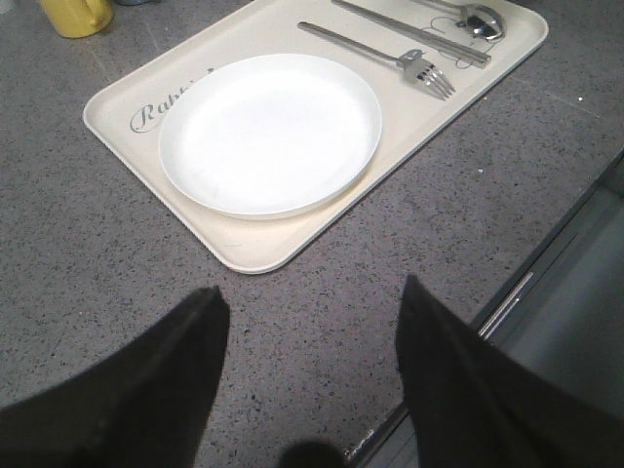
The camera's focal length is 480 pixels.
Input: Which of the two, the spot at (210, 259) or the spot at (40, 433), is further from the camera?
Output: Of the spot at (210, 259) and the spot at (40, 433), the more distant from the viewpoint is the spot at (210, 259).
Input: The spot at (461, 64) farther than the spot at (397, 415) by?
Output: The camera's distance to the spot at (461, 64) is greater than its distance to the spot at (397, 415) by 0.164 m.
Input: Looking at this photo, what's the depth of the spot at (369, 150)?
Output: Measured from the camera, the spot at (369, 150) is 0.377 m away.
Input: Is the spot at (384, 303) less than 0.7 m from the camera?
Output: yes
Input: In this picture, how far from the camera is the spot at (251, 167)?
Output: From where the picture was taken, the spot at (251, 167) is about 0.390 m away.
